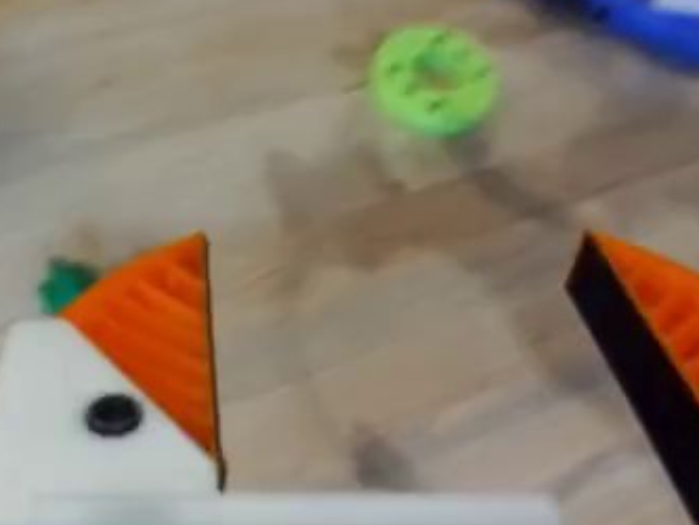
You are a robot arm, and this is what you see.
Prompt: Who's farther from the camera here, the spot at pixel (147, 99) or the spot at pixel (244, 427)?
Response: spot at pixel (147, 99)

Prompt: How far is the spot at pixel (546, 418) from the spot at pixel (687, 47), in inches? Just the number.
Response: 12.5

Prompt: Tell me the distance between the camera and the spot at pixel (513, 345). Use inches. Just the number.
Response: 19.5

